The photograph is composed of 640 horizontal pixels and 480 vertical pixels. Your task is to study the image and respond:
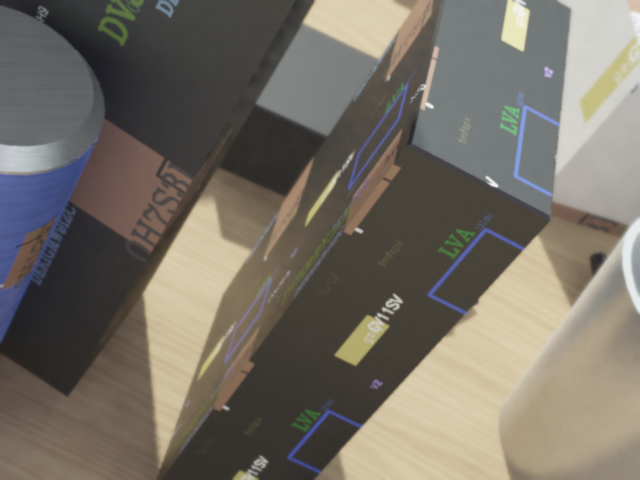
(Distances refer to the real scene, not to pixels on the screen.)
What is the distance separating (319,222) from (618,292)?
0.122m

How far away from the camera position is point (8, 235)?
29.8 centimetres

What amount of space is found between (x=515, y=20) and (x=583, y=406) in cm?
15.5

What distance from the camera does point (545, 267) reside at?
0.551 meters

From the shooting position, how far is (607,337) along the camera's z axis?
0.414 m

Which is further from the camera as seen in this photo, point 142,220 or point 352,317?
point 142,220

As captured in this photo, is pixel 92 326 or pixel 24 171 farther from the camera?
pixel 92 326

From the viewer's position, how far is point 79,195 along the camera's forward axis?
346mm

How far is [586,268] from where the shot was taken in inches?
22.19

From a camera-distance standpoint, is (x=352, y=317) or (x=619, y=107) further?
(x=619, y=107)

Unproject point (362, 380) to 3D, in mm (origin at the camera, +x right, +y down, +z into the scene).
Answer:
(11, 38, 338)

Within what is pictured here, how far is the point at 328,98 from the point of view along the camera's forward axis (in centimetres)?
49.4

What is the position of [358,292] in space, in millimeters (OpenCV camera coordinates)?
(10, 13, 316)

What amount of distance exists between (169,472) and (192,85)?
5.27 inches

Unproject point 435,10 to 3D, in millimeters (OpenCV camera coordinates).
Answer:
(30, -59, 326)

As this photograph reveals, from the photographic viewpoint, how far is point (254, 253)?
0.430m

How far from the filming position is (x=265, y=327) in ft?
1.121

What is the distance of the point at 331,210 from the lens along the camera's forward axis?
33.1cm

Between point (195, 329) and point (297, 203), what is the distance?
0.252 feet

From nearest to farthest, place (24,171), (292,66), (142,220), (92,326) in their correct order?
(24,171) → (142,220) → (92,326) → (292,66)

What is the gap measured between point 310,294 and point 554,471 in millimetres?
173

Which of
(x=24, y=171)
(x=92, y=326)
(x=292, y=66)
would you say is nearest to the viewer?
(x=24, y=171)

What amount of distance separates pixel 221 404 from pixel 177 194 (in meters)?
0.064
